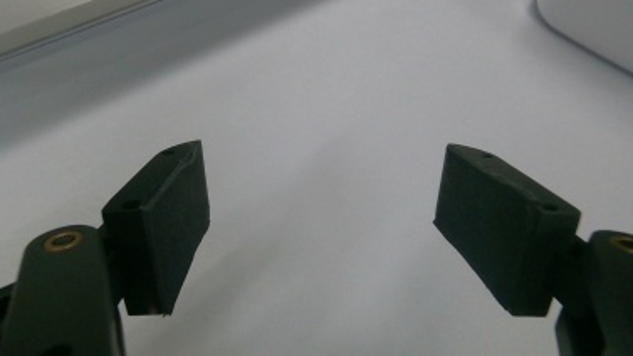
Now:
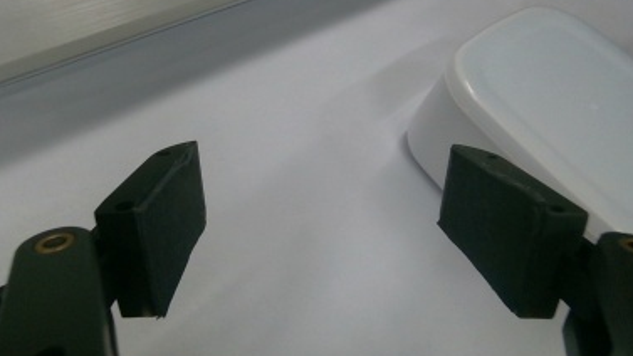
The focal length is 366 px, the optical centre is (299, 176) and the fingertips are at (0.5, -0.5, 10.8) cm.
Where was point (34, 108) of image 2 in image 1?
[44, 80]
